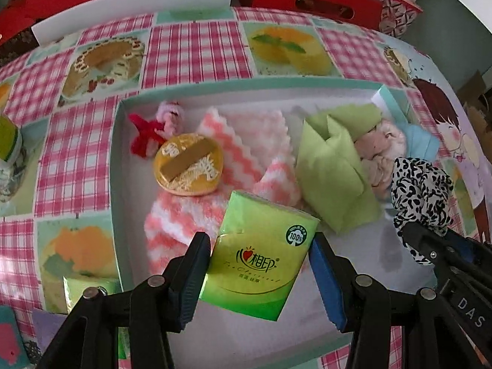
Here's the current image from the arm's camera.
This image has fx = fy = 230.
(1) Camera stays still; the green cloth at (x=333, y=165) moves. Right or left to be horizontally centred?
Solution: left
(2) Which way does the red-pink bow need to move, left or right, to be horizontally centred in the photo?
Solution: right
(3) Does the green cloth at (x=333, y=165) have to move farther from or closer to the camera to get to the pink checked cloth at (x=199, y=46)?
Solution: farther
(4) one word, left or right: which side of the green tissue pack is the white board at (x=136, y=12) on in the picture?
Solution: left
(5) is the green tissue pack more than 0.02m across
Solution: yes
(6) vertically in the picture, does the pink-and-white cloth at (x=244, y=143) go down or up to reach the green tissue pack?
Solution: down
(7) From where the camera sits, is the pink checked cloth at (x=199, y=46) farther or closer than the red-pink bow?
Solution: farther
